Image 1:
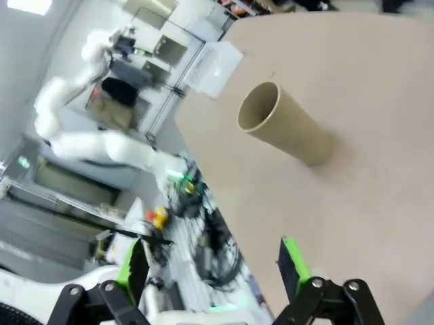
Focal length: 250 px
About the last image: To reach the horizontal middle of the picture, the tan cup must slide left.
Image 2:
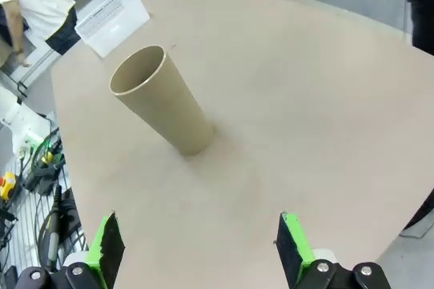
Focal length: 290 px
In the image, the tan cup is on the left.
